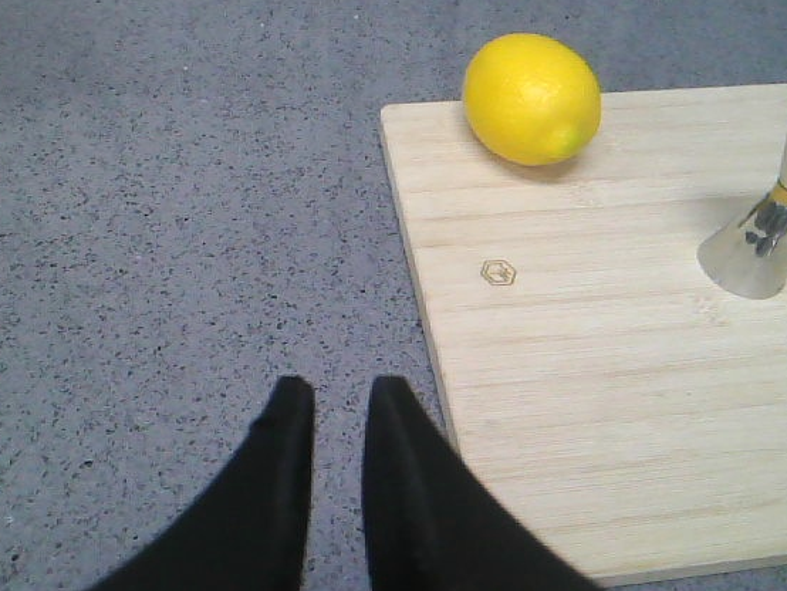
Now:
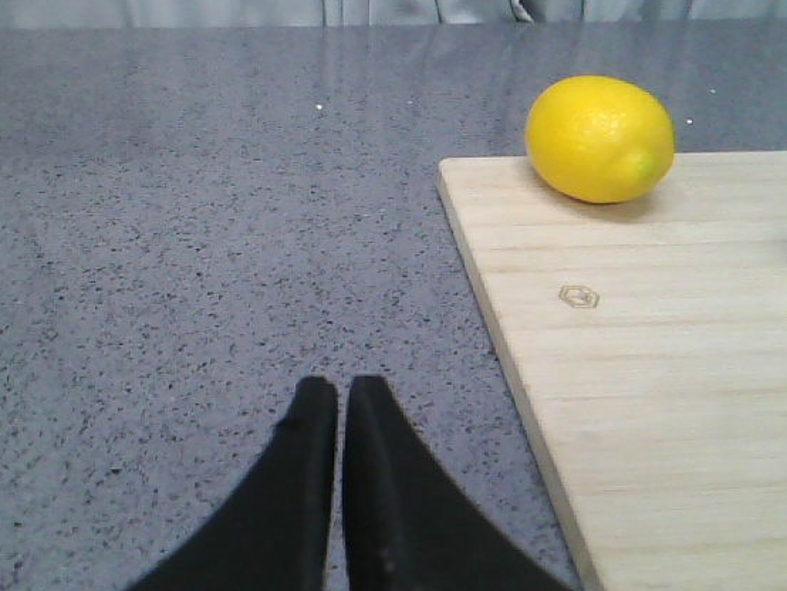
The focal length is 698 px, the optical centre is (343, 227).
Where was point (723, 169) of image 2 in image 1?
[651, 113]
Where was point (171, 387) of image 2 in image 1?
[130, 374]
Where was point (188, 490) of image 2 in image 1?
[153, 479]
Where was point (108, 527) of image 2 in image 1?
[87, 518]
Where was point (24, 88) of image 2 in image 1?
out of view
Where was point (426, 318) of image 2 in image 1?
[362, 289]
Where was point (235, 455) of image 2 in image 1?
[192, 442]
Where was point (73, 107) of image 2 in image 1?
[2, 29]
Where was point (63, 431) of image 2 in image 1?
[37, 424]
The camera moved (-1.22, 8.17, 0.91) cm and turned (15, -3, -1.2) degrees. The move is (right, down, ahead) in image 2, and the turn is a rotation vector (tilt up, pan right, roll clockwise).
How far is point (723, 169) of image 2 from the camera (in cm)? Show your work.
In image 1: (651, 113)
Lens distortion: small
With the camera's turn undone = (651, 113) rotated by (-15, 3, 1.2) degrees = (694, 303)
Shift in y = 303 - 169 = 134 px
Pixels from centre = 303 - 227 = 76 px
Depth = (focal length * move down - pixels from centre * move ahead) / shift = (698 * 8.17 - 76 * 0.91) / 134 = (5702.66 - 69.16) / 134 = 5633.5 / 134 = 42.0 cm
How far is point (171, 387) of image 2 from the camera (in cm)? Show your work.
In image 1: (130, 374)
Lens distortion: small
With the camera's turn undone = (130, 374) rotated by (-15, 3, 1.2) degrees = (146, 572)
Shift in y = 572 - 387 = 185 px
Pixels from centre = 572 - 227 = 345 px
Depth = (focal length * move down - pixels from centre * move ahead) / shift = (698 * 8.17 - 345 * 0.91) / 185 = (5702.66 - 313.95) / 185 = 5388.71 / 185 = 29.1 cm
